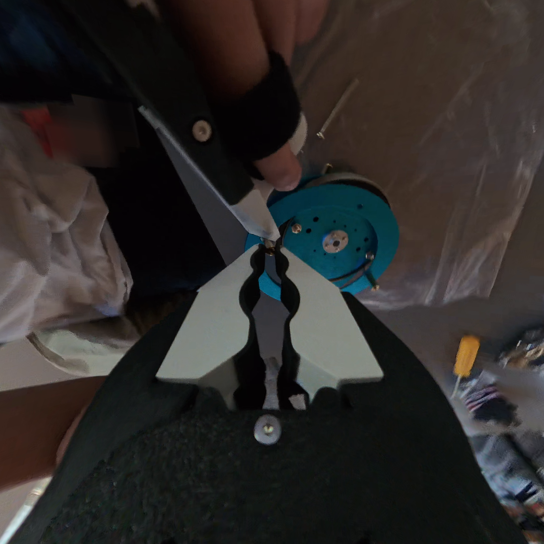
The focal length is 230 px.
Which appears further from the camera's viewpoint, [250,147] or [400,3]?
[400,3]

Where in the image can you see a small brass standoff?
(269, 249)

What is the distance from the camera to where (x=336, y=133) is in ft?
0.545

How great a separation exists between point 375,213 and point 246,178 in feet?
0.324

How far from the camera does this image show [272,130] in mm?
82

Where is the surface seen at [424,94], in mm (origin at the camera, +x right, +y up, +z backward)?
(101, 118, -151)

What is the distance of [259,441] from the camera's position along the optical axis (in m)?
0.048

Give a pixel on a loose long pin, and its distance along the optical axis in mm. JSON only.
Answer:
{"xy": [338, 108], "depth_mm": 157}

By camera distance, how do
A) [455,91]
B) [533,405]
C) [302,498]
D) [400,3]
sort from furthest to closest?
[533,405] > [455,91] > [400,3] > [302,498]

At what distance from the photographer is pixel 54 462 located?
0.237 meters

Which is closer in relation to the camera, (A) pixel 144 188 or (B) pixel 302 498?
(B) pixel 302 498

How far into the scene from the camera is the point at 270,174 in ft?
0.349

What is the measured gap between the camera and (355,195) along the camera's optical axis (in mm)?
148

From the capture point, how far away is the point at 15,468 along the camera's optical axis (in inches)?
8.52

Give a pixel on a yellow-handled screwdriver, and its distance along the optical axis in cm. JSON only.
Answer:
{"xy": [466, 356], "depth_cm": 28.8}

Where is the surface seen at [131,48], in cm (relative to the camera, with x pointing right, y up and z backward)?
(-3.5, 5.6, -5.7)

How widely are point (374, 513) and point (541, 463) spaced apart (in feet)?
11.467

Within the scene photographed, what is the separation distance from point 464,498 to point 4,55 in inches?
17.25

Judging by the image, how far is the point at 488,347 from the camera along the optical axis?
0.294 meters

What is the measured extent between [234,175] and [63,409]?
333 millimetres

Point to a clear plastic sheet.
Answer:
(441, 147)
